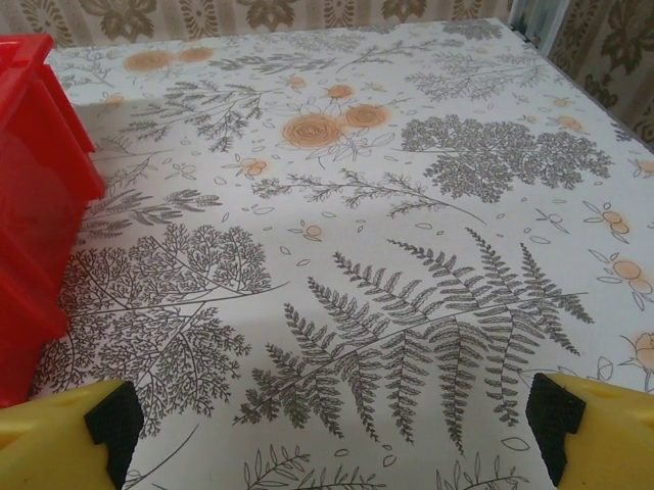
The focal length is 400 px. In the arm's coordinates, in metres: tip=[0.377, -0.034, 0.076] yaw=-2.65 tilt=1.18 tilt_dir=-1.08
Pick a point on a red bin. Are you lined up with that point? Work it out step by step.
Red bin: at (51, 181)
Going straight down, the gripper lands at: (336, 466)
Offset right in the image ≈ -0.130 m
Offset up in the image ≈ 0.111 m
Image right, in the arm's axes = (cos(yaw), sin(yaw)) = (cos(-2.65), sin(-2.65)) = (-0.882, -0.472)
Image up, in the arm's axes = (-sin(yaw), cos(yaw)) = (0.472, -0.882)
Move = offset right × image right + offset up × image up = -0.130 × (-0.882, -0.472) + 0.111 × (0.472, -0.882) = (0.167, -0.037) m
Goal = tip + move = (0.377, -0.034) + (0.167, -0.037) = (0.544, -0.071) m
Distance to move = √(0.167² + (-0.037)²) = 0.171 m
Lined up (within 0.02 m)? 0.171 ≥ 0.02, so no
